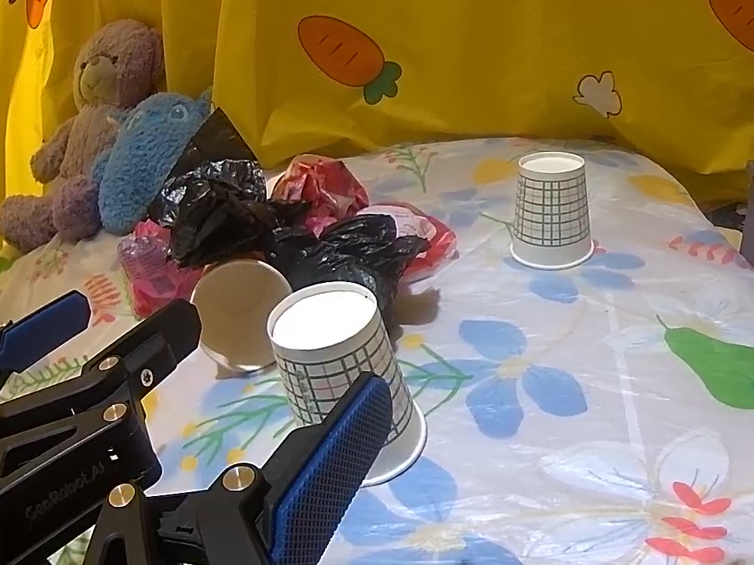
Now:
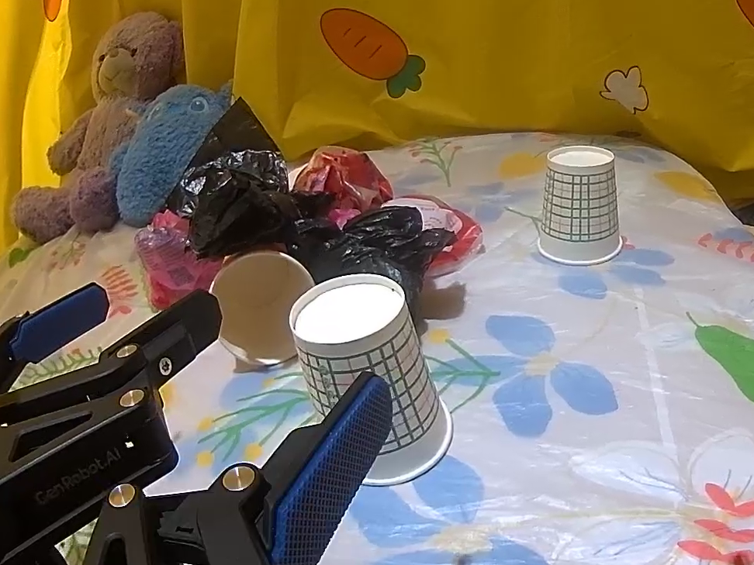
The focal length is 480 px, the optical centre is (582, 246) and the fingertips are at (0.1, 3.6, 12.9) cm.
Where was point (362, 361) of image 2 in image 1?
[337, 366]
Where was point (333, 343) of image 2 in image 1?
[309, 349]
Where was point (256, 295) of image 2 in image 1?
[235, 303]
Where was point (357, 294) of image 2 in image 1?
[332, 302]
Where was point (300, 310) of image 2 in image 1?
[278, 317]
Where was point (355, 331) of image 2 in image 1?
[330, 337]
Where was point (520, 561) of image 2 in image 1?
[492, 558]
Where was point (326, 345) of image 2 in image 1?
[302, 351]
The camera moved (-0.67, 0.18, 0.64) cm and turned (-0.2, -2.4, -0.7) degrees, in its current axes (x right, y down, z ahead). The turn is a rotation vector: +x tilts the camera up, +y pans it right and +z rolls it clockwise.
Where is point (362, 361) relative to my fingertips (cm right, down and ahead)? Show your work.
Same point in image 1: (337, 366)
Lens distortion: too large to triangulate
Depth by eye: about 16.3 cm
Right of the camera: about -8.3 cm
Down from the camera: about 4.3 cm
From the fingertips = (right, down, depth) - fingertips = (-8.3, 4.3, 16.3) - (0.1, 3.6, 12.9) = (-8.4, 0.7, 3.4) cm
If I closed now, would that point be between the fingertips? no
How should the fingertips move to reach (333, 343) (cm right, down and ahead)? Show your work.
Same point in image 1: (309, 349)
Lens distortion: too large to triangulate
Depth by eye: about 15.7 cm
Right of the camera: about -9.2 cm
Down from the camera: about 3.6 cm
From the fingertips = (right, down, depth) - fingertips = (-9.2, 3.6, 15.7) - (0.1, 3.6, 12.9) = (-9.3, 0.0, 2.8) cm
If I closed now, would that point be between the fingertips? no
